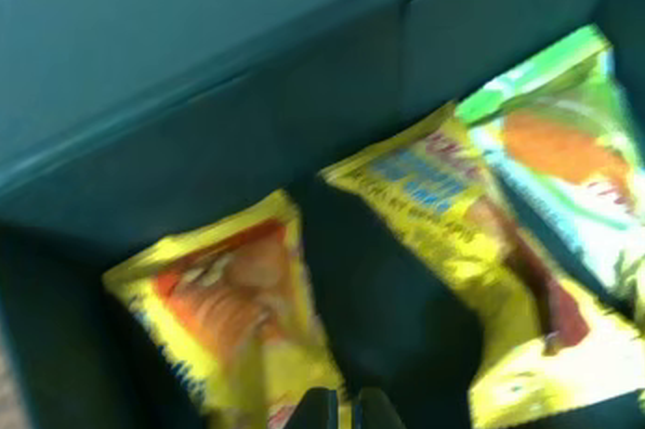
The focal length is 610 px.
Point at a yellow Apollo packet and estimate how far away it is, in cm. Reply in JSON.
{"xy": [562, 350], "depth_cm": 15.7}
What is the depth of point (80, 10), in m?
0.19
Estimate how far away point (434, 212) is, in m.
0.18
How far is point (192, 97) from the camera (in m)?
0.14
